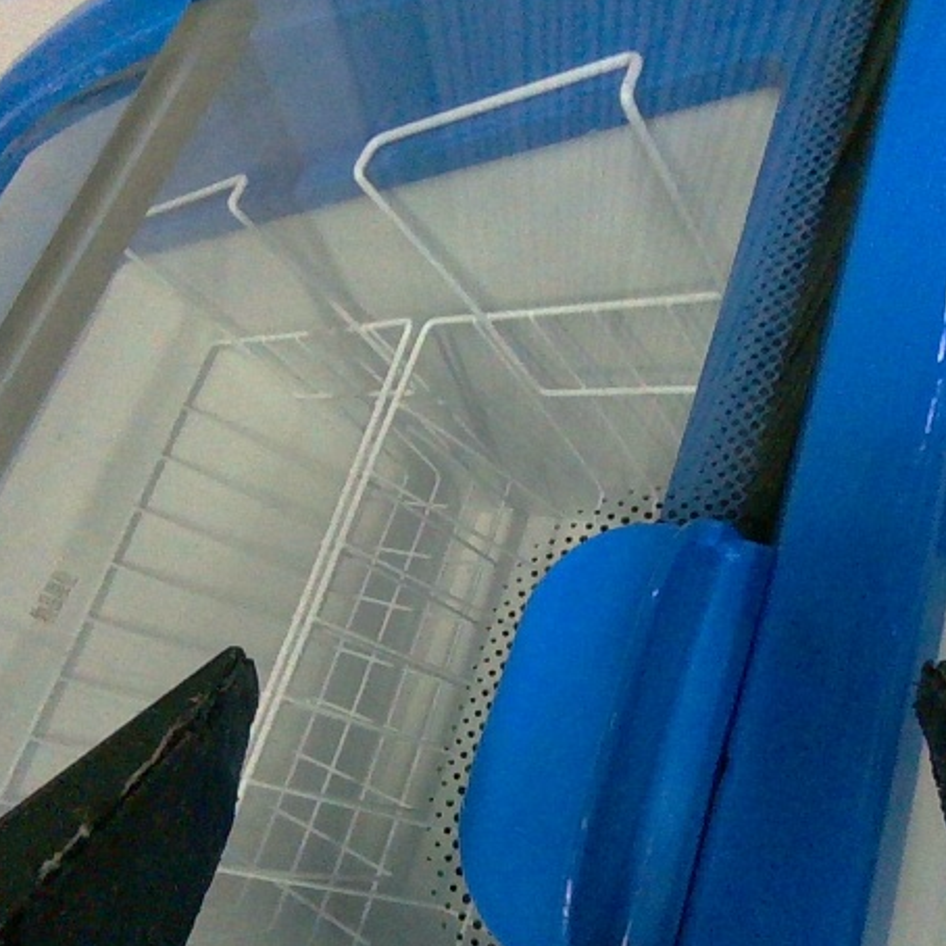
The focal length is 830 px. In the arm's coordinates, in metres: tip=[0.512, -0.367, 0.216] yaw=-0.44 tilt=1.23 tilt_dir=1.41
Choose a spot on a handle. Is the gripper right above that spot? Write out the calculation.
Handle: pixel (609, 767)
Where the gripper would land: (703, 754)
Offset right in the picture ≈ -0.012 m
Offset up in the picture ≈ -0.002 m
Picture right, in the arm's axes = (cos(yaw), sin(yaw)) = (cos(-0.44), sin(-0.44)) = (0.905, -0.426)
Picture up, in the arm's axes = (-sin(yaw), cos(yaw)) = (0.426, 0.905)
Move = offset right × picture right + offset up × picture up = -0.012 × (0.905, -0.426) + (-0.002) × (0.426, 0.905) = (-0.012, 0.003) m
Target = tip + move = (0.512, -0.367) + (-0.012, 0.003) = (0.500, -0.364) m
Length of the move = √((-0.012)² + 0.003²) = 0.012 m
Lined up (within 0.02 m)? 0.012 < 0.02, so yes
